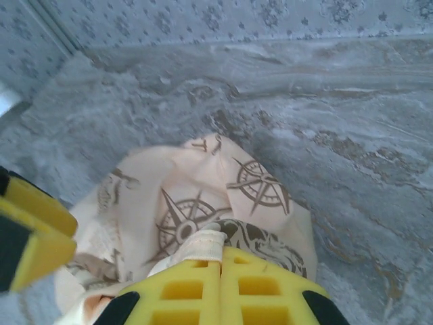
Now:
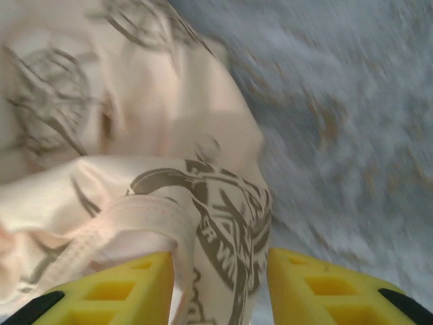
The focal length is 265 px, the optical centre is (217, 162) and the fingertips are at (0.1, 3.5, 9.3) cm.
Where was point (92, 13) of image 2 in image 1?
[231, 186]
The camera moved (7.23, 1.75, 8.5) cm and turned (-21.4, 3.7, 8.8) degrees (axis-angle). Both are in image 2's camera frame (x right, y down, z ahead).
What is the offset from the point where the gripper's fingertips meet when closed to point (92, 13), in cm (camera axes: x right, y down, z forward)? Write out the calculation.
In image 1: (231, 186)
Lens distortion: small
Corrected for the turn = (231, 186) rotated by (21.4, -3.7, -8.8) degrees = (210, 84)
Disparity in x = 210 - 92 = 118 px
Pixels from centre = 210 - 217 = -7 px
Depth = (focal length × move right - pixels from centre × move ahead) / disparity = (265 × 7.23 - (-7) × 8.5) / 118 = (1915.95 - (-59.5)) / 118 = 1975.45 / 118 = 16.7 cm
Right of the camera ≈ -8.0 cm
Down from the camera ≈ -9.5 cm
From the fingertips = (right, down, depth) - fingertips = (-8.0, -9.5, 16.7) - (0.1, 3.5, 9.3) = (-8.1, -13.0, 7.4) cm
Between the fingers? no
